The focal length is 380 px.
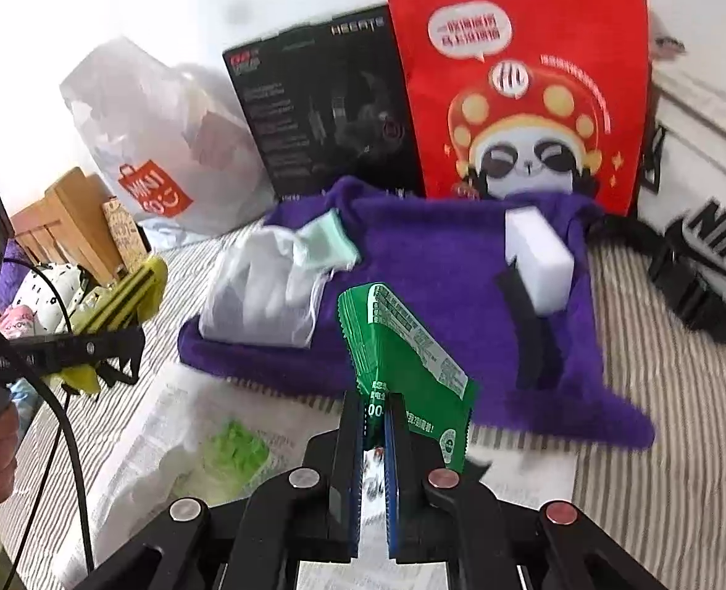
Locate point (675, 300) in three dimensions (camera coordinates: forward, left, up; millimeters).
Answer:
(245, -267, -2)

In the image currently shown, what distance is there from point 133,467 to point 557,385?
35.6 centimetres

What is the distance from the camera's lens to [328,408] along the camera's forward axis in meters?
0.277

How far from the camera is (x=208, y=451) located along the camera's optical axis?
243 mm

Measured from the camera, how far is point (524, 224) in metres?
0.289

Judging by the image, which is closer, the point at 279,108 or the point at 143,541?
the point at 143,541

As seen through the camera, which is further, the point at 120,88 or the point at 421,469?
the point at 120,88

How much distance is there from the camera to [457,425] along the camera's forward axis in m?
0.153

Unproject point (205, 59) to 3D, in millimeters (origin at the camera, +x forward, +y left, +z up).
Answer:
(463, 242, 361)

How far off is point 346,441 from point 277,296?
27.3 centimetres

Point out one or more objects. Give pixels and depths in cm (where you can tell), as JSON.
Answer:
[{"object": "mesh bag", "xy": [260, 294]}, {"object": "green packet", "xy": [402, 356], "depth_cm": 13.0}]

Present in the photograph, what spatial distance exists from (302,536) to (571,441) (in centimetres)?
21.4

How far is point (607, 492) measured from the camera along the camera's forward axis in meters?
0.178

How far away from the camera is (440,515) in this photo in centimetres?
7.0

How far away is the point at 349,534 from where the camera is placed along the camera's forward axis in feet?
0.213

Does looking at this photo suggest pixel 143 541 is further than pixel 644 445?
No

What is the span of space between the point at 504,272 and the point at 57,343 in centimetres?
32.9

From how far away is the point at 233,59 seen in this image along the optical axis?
36.2 cm
